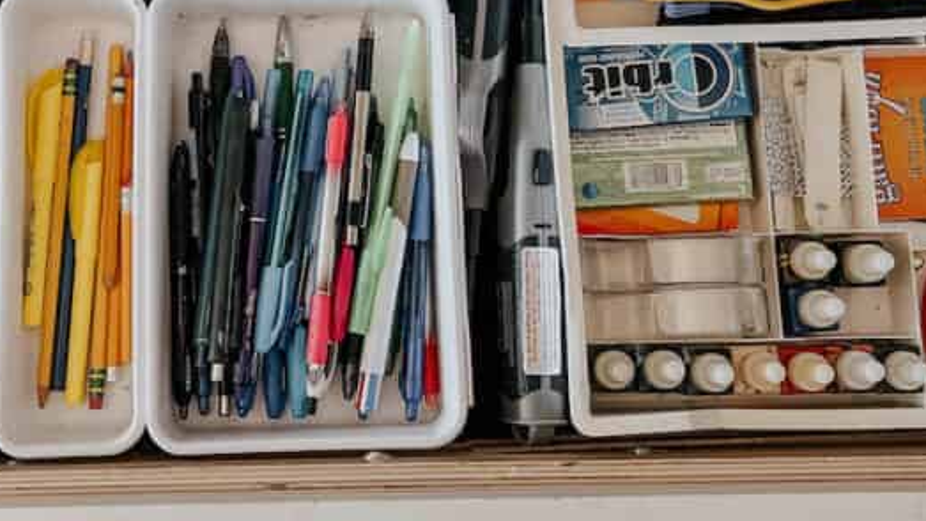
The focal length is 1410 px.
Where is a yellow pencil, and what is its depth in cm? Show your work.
Position in the image: (55, 233)
Opposite edges: (41, 406), (73, 59)
Size in the image = sqrt((73 - 41)^2 + (406 - 59)^2) = 348 px
Real size: about 13.9 cm
Distance = focal length * real size / size in the image = 1410 * 13.9 / 348 = 56.3 cm
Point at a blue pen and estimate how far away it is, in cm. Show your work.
Position in the image: (259, 217)
Opposite edges: (241, 415), (280, 18)
Size in the image = sqrt((280 - 241)^2 + (415 - 18)^2) = 399 px
Real size: about 16.0 cm
Distance = focal length * real size / size in the image = 1410 * 16.0 / 399 = 56.5 cm
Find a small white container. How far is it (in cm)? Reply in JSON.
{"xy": [16, 346], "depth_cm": 55.4}
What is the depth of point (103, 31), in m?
0.592
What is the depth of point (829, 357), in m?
0.530
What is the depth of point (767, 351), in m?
0.527
